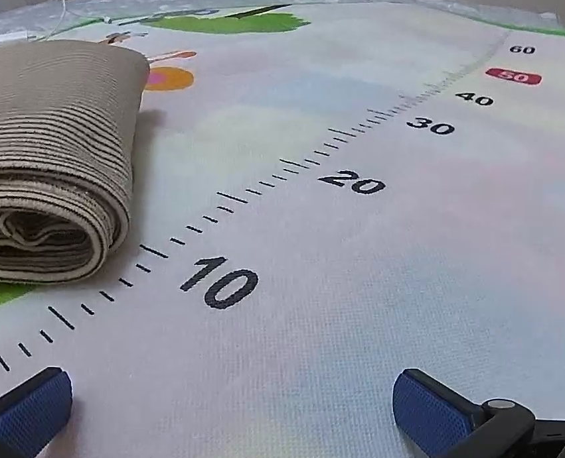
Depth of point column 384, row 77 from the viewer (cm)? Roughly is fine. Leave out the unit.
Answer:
41
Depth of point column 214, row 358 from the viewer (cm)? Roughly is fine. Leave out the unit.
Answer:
16
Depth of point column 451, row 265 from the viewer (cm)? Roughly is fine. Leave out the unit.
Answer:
20
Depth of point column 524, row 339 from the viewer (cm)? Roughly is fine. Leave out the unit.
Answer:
16
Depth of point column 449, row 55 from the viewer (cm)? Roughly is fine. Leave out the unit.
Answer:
49
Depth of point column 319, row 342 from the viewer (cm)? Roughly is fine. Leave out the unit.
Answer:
16
